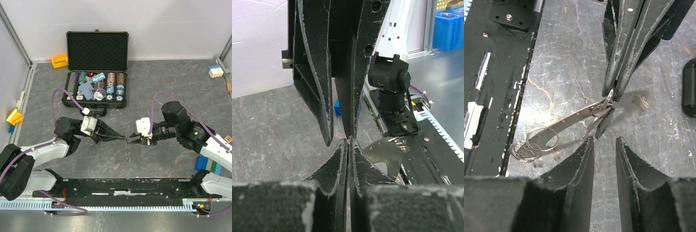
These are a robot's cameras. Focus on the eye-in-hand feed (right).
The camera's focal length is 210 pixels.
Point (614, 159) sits 36.6 cm from the camera.
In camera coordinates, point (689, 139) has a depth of 40.0 cm.
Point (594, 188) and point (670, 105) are 22.8 cm apart.
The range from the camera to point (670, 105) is 41.4 cm.
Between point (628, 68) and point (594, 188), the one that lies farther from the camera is point (594, 188).
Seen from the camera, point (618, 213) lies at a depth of 34.2 cm.
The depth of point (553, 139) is 36.1 cm.
